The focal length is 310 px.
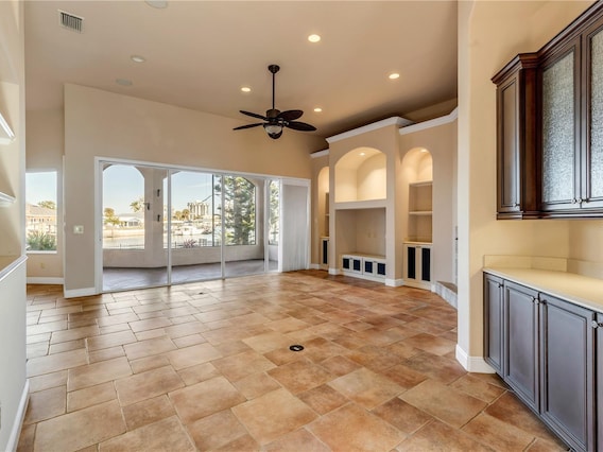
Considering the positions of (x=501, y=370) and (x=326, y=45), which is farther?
(x=326, y=45)

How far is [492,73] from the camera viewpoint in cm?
283

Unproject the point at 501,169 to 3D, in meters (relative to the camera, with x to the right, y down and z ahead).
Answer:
(1.77, -0.50, 2.75)

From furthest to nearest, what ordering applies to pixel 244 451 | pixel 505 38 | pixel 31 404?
1. pixel 505 38
2. pixel 31 404
3. pixel 244 451

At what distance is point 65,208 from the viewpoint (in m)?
5.32

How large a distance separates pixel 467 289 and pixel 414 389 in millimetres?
1044

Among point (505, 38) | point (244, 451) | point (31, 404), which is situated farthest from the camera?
point (505, 38)

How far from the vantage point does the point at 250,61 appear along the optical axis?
4.66 metres

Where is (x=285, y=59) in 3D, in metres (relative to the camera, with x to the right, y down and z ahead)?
(-0.25, -2.51, 4.65)

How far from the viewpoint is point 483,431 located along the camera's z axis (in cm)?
205

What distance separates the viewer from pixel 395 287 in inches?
250

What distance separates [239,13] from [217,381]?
3934mm

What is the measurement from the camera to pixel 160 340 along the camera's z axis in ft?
11.6

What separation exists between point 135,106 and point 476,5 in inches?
227

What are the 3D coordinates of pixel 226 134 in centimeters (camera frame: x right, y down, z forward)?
(-173, -212, 710)

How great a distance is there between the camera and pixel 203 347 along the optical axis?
3.33 m

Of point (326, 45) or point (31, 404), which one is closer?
point (31, 404)

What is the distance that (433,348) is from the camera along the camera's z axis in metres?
3.34

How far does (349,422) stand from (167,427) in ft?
4.06

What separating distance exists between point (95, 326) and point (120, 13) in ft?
12.6

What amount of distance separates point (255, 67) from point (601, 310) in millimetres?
4931

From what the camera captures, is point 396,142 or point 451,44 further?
point 396,142

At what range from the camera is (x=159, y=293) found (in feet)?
18.9
